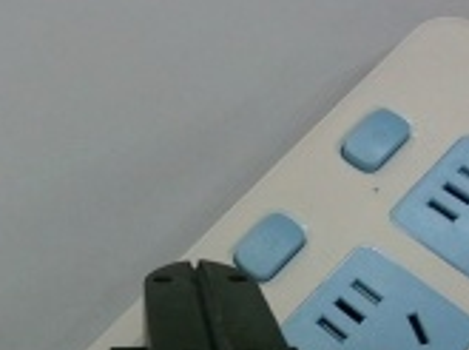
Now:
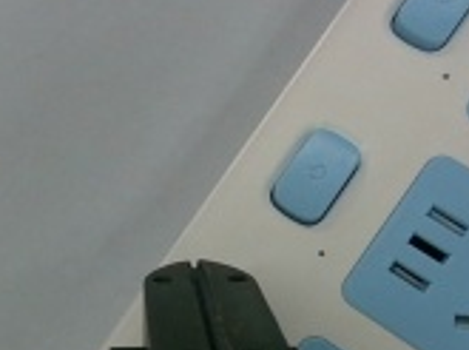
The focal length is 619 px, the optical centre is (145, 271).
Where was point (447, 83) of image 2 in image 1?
[377, 195]
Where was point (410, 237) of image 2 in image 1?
[336, 300]
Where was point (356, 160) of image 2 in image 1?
[302, 239]
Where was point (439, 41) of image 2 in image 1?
[374, 165]
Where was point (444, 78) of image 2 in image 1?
[375, 190]
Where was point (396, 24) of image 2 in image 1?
[344, 149]
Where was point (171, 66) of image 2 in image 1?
[182, 170]
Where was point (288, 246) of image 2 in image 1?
hidden
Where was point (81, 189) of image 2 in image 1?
[94, 250]
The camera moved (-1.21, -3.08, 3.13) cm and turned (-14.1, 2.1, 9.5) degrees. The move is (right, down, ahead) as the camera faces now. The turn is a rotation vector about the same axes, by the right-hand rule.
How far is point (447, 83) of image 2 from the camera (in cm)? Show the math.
Match in image 1: (377, 195)
Lens distortion: small
With the camera's turn undone = (377, 195) rotated by (14.1, -2.1, -9.5) degrees = (337, -4)
Shift in x = 337 - 447 = -110 px
Pixels from centre = 337 - 145 = 192 px
Depth = (focal length × move right - pixels from centre × move ahead) / shift = (619 × (-1.21) - 192 × 3.13) / (-110) = (-748.99 - 600.96) / (-110) = -1349.95 / (-110) = 12.3 cm
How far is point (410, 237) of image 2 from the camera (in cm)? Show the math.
Match in image 1: (336, 300)
Lens distortion: small
With the camera's turn undone = (336, 300) rotated by (14.1, -2.1, -9.5) degrees = (305, 116)
Shift in y = 116 - 237 = -121 px
Pixels from centre = 116 - 271 = -155 px
Depth = (focal length × move down - pixels from centre × move ahead) / shift = (619 × (-3.08) - (-155) × 3.13) / (-121) = (-1906.52 - (-485.15)) / (-121) = -1421.37 / (-121) = 11.7 cm
